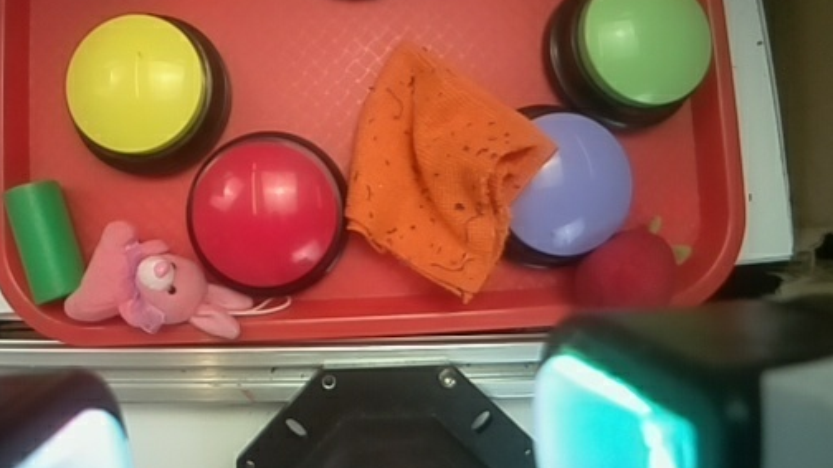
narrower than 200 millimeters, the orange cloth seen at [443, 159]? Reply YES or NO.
YES
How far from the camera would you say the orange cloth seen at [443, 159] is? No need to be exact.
262 millimeters
